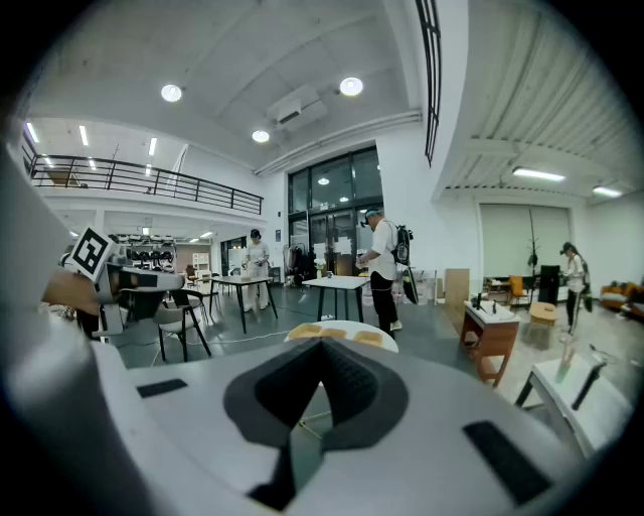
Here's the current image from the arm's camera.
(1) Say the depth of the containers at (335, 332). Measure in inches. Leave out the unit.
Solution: 26.2
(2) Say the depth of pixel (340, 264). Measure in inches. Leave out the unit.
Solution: 184.1
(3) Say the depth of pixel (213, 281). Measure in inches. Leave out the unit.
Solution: 91.5
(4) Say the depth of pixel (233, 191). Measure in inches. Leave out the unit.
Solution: 186.3
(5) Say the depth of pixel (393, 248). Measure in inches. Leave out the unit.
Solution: 59.4
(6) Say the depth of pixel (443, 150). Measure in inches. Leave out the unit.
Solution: 60.9
